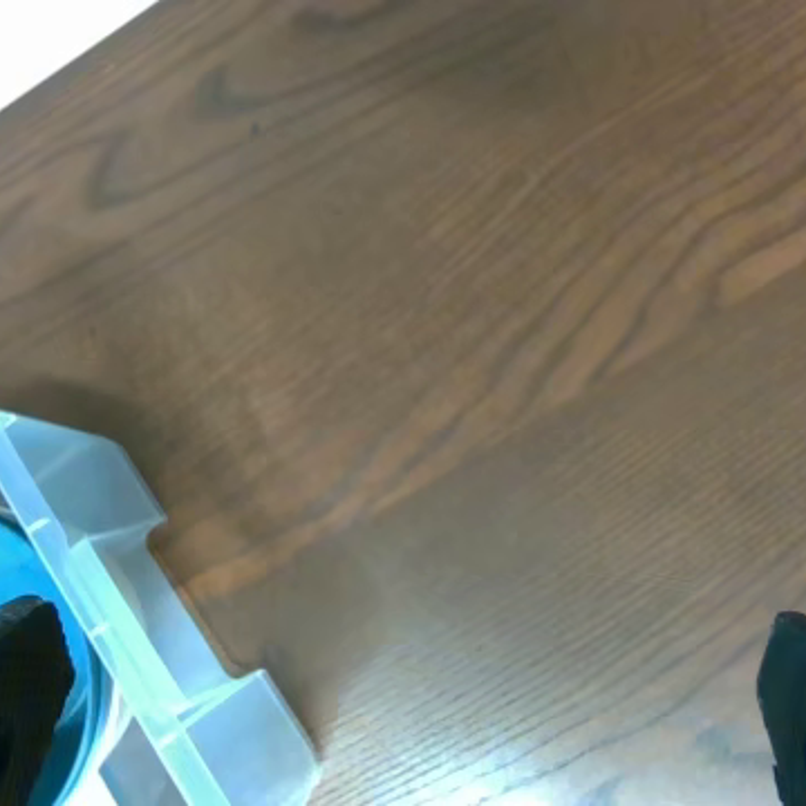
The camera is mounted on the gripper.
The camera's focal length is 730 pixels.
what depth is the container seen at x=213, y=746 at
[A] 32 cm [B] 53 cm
A
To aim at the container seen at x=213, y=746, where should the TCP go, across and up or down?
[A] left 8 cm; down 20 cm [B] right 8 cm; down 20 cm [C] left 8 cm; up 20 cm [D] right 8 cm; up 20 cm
A
